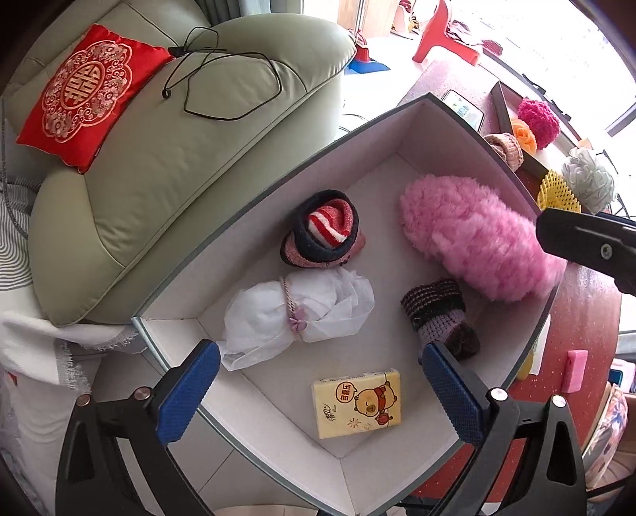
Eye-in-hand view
The camera is separated from the fluffy pink yarn ball located at (469,234) by 0.148 m.
Measured from the camera, the white box located at (247,222) is 0.138 m away.
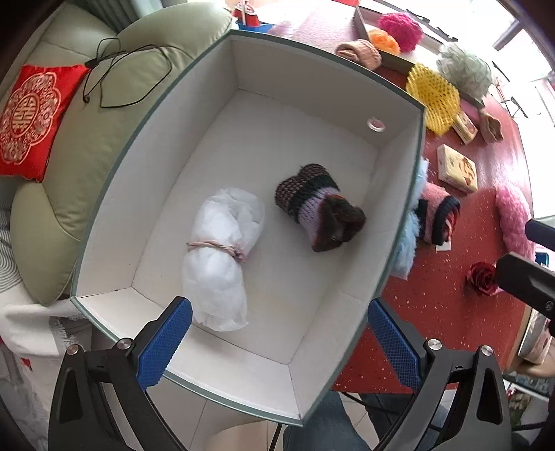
The camera is separated from the knitted roll located at (319,208) by 0.167 m.
Measured from the camera, the pink-and-navy striped roll located at (437,215) is 0.183 m away.
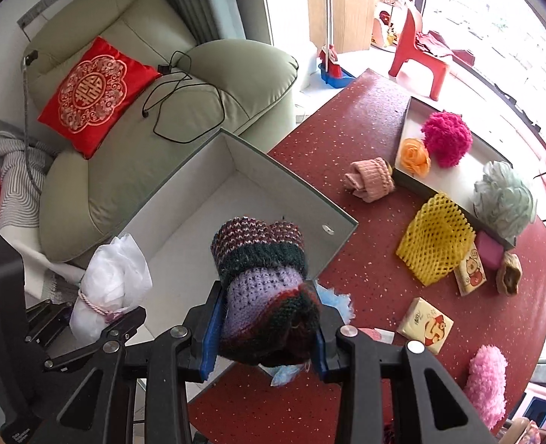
The camera is separated from the spot at (403,73) by 1.203 m.
Measured from the camera, the red table located at (368,248) is 0.300 m away.
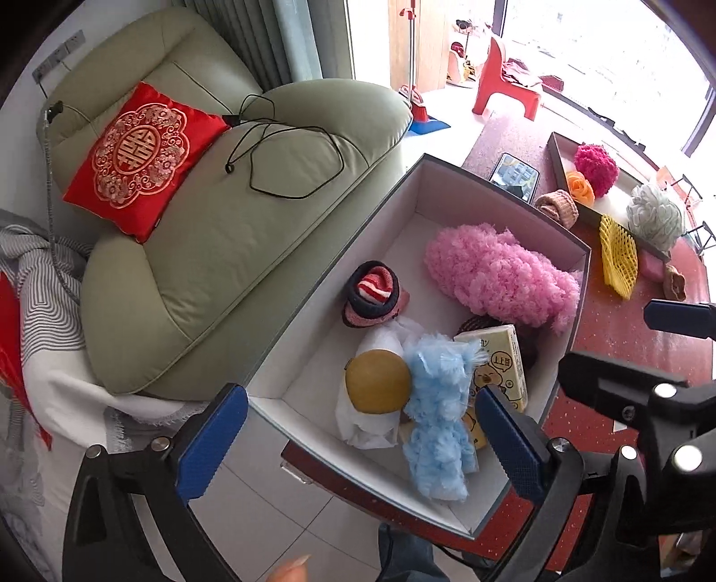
The camera is separated from the green armchair located at (215,224) by 0.469 m.
Measured from the camera, the spot at (455,243) is 0.246 m away.
